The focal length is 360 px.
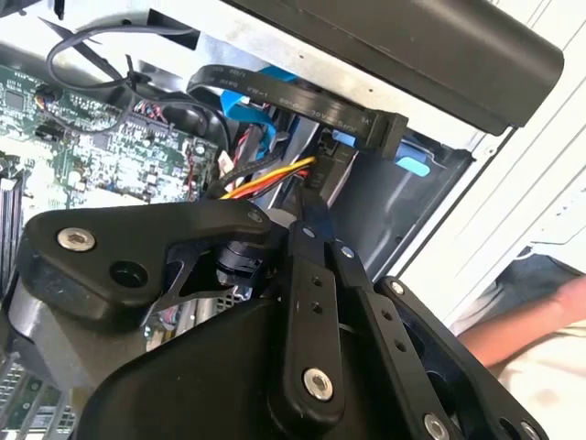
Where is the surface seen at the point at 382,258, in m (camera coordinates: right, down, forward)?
(0.051, 0.022, 0.205)

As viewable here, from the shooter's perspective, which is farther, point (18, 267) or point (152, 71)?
point (152, 71)

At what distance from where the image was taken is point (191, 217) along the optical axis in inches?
3.77

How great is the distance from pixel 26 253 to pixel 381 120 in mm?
95

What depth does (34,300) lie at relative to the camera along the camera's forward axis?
0.064 m

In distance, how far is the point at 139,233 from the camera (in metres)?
0.081

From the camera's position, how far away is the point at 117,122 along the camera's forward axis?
0.870 ft

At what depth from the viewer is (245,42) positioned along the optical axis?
11.9 cm

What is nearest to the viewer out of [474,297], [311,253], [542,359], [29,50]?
[311,253]

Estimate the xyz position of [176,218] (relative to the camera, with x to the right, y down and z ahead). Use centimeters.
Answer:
(-2.9, 0.0, 9.2)

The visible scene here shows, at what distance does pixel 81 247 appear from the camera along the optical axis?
0.229 ft

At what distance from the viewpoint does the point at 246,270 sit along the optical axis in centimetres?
11.0

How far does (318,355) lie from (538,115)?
37.9 cm

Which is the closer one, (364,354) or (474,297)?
(364,354)

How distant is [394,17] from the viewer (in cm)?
12.0

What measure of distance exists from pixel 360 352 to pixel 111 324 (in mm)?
54

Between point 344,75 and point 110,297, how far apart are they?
105 millimetres

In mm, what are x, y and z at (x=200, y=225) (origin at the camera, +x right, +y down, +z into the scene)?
(-24, 2, 95)

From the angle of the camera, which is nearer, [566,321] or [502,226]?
[502,226]

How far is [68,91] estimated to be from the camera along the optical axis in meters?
0.260

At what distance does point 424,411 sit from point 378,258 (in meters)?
0.144

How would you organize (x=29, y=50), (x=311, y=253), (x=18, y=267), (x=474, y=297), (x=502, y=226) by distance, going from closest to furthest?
(x=18, y=267) → (x=311, y=253) → (x=29, y=50) → (x=502, y=226) → (x=474, y=297)

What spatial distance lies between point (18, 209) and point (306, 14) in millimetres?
307
